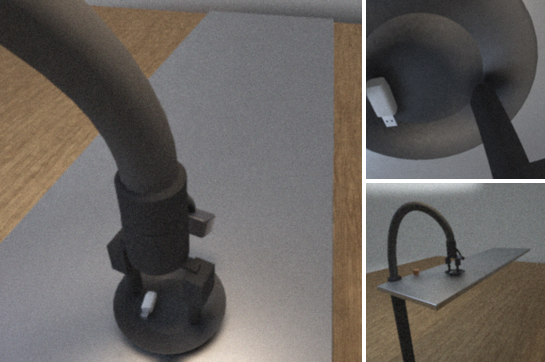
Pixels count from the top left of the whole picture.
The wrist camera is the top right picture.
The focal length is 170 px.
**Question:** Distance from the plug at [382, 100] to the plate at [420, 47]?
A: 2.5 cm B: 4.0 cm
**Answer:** B: 4.0 cm

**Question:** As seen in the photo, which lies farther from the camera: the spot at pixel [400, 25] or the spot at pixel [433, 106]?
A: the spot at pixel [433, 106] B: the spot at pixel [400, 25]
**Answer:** A: the spot at pixel [433, 106]

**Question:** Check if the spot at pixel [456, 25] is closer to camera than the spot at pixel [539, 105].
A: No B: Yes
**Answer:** B: Yes

